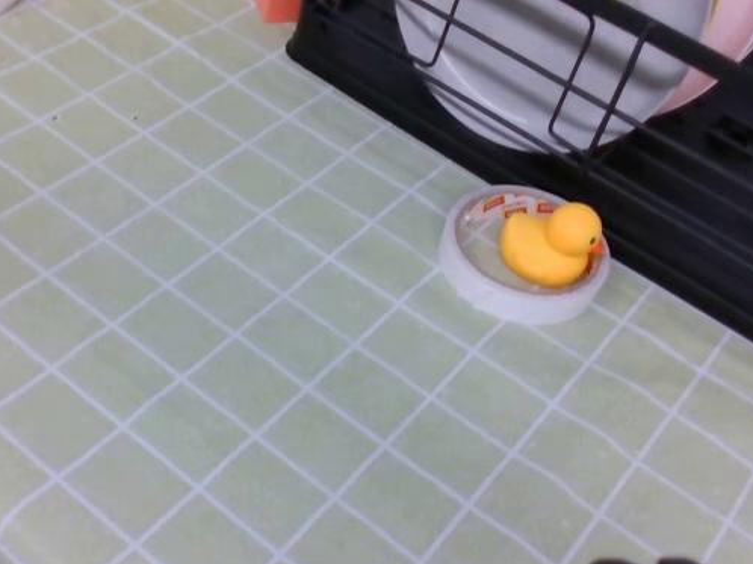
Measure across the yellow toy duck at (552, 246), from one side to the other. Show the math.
Physical size ~ 4.2 cm
Edge pixels: (546, 215), (560, 286)
Size in pixels = sqrt((560 - 546)**2 + (286 - 215)**2) = 72 px
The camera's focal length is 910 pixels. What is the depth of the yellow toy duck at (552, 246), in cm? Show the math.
Depth = focal length * physical size / size in pixels = 910 * 4.2 / 72 = 53.1 cm
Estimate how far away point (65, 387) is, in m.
0.437
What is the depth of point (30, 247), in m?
0.484
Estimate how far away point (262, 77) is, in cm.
59.4
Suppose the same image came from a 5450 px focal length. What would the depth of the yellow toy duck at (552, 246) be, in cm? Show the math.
Depth = focal length * physical size / size in pixels = 5450 * 4.2 / 72 = 317.9 cm
